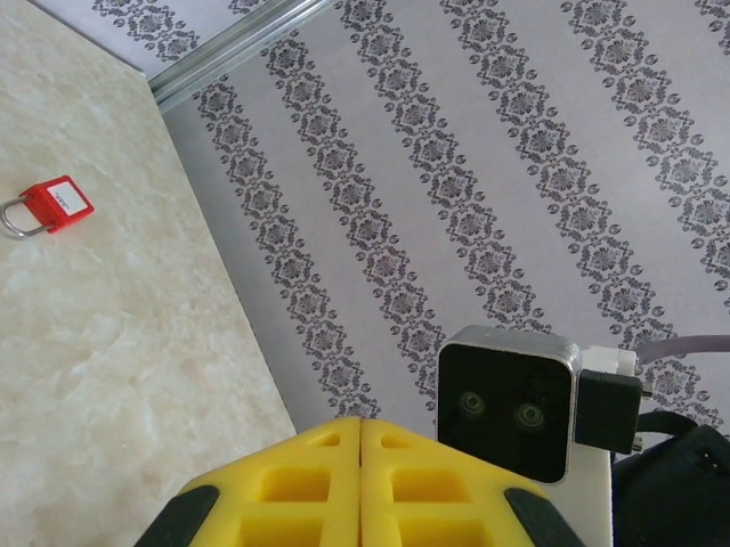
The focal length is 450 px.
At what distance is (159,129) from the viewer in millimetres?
651

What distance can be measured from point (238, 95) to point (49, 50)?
10.58 inches

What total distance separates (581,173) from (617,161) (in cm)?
4.7

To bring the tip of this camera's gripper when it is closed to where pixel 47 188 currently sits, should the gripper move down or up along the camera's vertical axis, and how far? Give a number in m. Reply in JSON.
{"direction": "up", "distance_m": 0.109}

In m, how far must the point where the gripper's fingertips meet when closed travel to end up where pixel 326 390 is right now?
0.599

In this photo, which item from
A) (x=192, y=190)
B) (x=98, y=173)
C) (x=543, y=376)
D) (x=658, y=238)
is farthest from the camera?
(x=192, y=190)

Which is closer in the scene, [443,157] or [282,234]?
[443,157]

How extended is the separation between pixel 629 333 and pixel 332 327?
406 mm

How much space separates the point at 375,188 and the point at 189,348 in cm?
34.3

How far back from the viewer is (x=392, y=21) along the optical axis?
655 millimetres

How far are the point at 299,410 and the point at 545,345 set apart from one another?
0.591m

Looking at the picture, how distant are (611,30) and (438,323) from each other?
0.455 meters

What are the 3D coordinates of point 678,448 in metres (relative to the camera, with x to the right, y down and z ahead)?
(0.140, 0.075, 0.193)

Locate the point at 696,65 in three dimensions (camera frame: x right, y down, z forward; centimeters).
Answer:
(43.2, -27.0, 56.6)

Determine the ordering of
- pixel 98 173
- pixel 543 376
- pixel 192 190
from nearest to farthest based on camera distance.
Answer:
pixel 543 376 → pixel 98 173 → pixel 192 190

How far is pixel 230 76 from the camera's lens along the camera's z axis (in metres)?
0.714

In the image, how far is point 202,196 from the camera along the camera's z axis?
2.376 feet

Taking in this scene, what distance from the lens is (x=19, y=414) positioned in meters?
0.291

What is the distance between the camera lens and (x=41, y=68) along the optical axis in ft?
1.536

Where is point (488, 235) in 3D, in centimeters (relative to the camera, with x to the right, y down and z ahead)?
(18.3, -5.9, 62.6)

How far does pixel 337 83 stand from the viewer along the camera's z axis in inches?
26.58

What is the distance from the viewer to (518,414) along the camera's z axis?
0.141 meters

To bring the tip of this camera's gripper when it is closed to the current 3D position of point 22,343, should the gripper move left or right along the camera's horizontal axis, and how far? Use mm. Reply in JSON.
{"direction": "left", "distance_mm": 239}

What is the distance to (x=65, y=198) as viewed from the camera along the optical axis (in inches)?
15.23

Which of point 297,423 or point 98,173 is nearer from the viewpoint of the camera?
point 98,173

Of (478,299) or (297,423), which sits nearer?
(478,299)

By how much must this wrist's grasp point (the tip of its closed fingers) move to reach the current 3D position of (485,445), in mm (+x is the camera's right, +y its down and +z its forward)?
(42, 22, 55)
